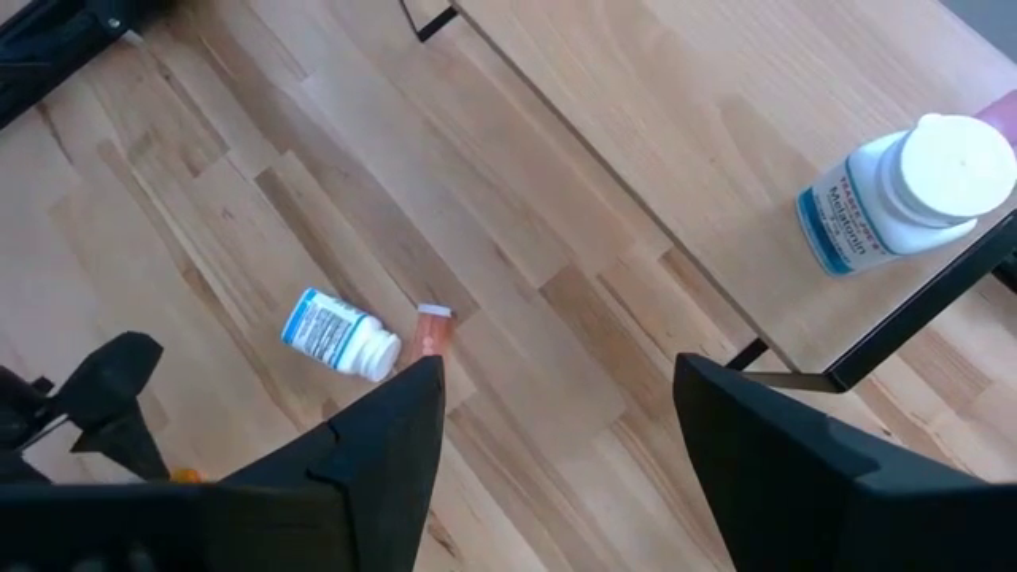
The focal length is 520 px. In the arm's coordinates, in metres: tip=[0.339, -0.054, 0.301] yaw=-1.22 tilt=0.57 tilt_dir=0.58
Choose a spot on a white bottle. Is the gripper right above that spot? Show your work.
White bottle: pixel (898, 197)
Going straight down, the gripper lands at: (588, 386)
Error right in the image: about 0.121 m
Error up in the image: about 0.069 m
Image right, in the arm's axes = (cos(yaw), sin(yaw)) = (cos(-1.22), sin(-1.22)) = (0.344, -0.939)
Image up, in the arm's axes = (-sin(yaw), cos(yaw)) = (0.939, 0.344)
Move = error right * image right + error up * image up = 0.121 * (0.344, -0.939) + 0.069 * (0.939, 0.344) = (0.106, -0.090) m
Goal = tip + move = (0.339, -0.054) + (0.106, -0.090) = (0.445, -0.144) m
Length of the move = sqrt(0.106^2 + (-0.090)^2) = 0.139 m
Lined up (within 0.02 m)? 0.139 >= 0.02, so no
